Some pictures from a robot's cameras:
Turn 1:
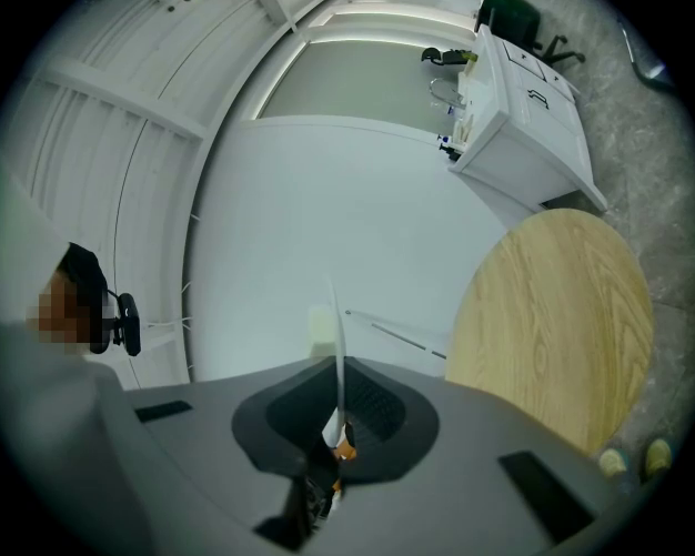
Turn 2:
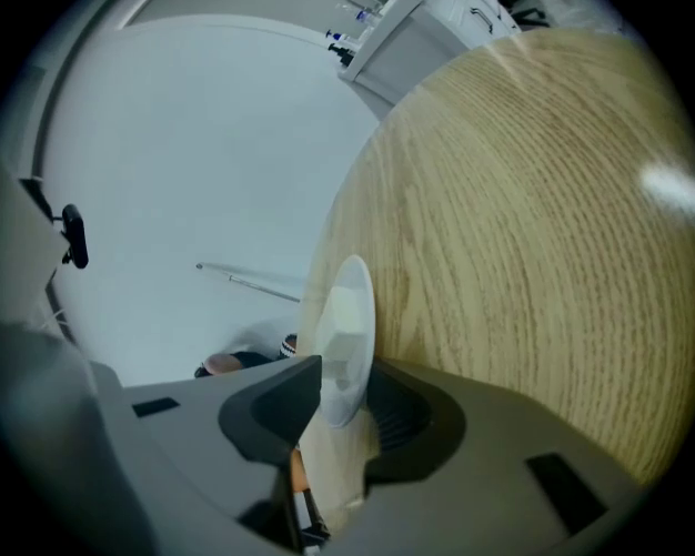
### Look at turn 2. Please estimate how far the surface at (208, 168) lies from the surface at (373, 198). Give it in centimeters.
72.9 cm.

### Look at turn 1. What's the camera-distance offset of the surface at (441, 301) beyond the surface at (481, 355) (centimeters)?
54.3 cm.

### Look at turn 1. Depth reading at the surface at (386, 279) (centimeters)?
94.8 cm.

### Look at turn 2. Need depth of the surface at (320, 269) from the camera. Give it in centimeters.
33.8 cm.

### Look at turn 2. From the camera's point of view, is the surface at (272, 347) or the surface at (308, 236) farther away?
The surface at (272, 347).

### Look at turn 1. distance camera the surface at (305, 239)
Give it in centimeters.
101.3 cm.

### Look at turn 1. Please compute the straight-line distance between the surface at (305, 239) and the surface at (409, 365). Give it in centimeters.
104.2 cm.

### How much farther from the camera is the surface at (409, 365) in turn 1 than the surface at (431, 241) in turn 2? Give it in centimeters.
87.5 cm.

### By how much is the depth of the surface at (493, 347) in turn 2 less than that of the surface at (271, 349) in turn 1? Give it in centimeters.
110.8 cm.

